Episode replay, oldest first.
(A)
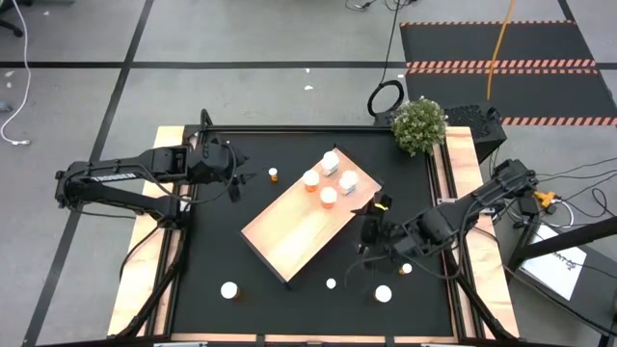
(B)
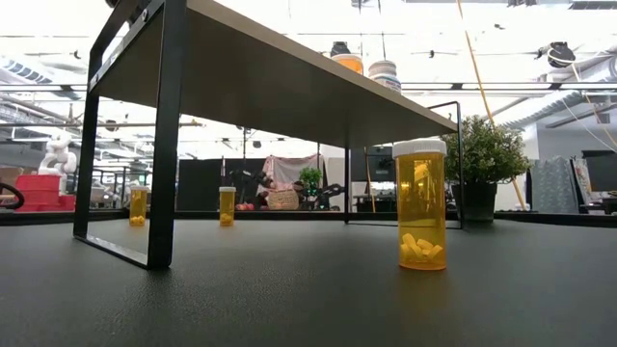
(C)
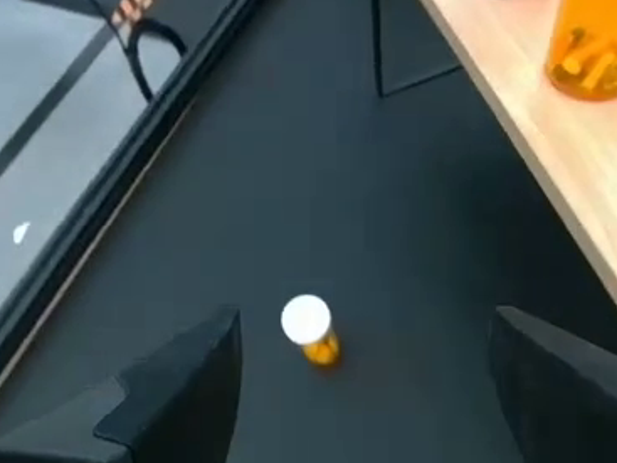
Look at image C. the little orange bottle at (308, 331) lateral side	Left.
